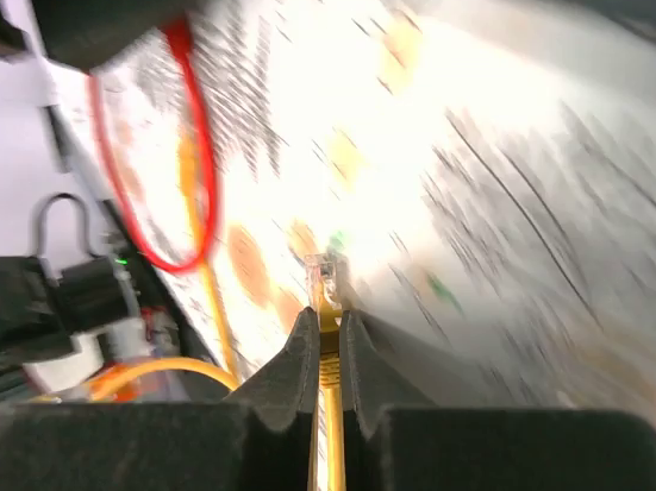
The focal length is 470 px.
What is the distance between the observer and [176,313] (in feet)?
1.197

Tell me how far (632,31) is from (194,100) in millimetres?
170

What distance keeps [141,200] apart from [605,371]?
1.074 feet

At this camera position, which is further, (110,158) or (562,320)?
(110,158)

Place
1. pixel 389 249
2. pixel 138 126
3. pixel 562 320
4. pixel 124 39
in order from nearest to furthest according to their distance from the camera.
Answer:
pixel 562 320 → pixel 389 249 → pixel 124 39 → pixel 138 126

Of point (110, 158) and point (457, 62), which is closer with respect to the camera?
point (457, 62)

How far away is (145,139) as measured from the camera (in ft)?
0.939

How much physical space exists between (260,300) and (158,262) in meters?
0.147

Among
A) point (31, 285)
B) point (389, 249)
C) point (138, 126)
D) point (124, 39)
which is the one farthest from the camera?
point (31, 285)

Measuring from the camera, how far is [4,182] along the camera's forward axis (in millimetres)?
610

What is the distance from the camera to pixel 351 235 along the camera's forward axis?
13.9cm

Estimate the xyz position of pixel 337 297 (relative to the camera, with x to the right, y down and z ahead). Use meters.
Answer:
(0.003, 0.017, 0.152)

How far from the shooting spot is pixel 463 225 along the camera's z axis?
0.103 meters

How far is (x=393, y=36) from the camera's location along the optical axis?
10.4cm

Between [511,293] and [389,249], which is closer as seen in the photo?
[511,293]

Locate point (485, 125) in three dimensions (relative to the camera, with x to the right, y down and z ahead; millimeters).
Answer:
(31, -23, 91)

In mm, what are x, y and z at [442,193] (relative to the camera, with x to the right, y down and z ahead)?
(26, -12, 105)

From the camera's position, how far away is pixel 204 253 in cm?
25.3

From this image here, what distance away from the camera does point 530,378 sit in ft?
0.327

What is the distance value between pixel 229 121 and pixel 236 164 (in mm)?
17

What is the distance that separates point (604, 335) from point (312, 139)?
9.4cm

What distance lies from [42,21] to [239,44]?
2.48 inches

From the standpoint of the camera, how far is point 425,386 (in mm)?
131
